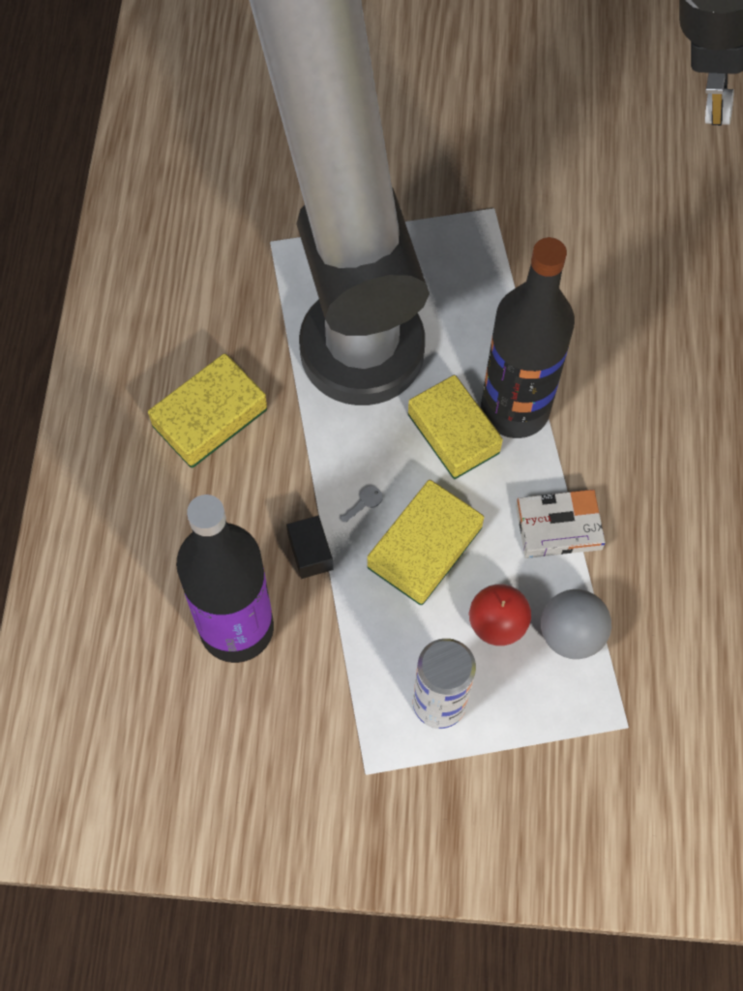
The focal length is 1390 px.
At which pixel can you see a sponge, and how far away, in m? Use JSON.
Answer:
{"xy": [208, 410], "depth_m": 1.462}

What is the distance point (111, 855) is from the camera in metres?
1.314

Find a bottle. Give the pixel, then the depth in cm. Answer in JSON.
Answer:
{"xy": [529, 346], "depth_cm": 131.4}

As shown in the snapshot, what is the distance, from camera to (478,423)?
145.7 cm

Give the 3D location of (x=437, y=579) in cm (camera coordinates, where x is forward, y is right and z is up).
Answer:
(139.6, 6.7, -8.4)

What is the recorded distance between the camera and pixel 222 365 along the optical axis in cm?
148.3

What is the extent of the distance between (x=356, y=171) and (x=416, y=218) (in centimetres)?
44.7

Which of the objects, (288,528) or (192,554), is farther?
(288,528)

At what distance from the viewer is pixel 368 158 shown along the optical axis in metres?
1.159

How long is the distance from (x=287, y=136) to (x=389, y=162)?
497 mm

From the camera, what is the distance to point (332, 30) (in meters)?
1.005

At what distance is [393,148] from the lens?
164.2 cm

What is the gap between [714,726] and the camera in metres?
1.367

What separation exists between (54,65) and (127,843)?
1.954 m

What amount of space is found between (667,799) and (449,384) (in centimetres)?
47.8

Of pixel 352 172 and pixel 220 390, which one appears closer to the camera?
pixel 352 172

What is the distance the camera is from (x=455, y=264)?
5.169 ft

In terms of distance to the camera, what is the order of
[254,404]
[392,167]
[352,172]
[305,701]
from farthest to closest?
1. [392,167]
2. [254,404]
3. [305,701]
4. [352,172]

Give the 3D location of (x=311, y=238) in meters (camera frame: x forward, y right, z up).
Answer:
(1.339, -0.058, 0.248)
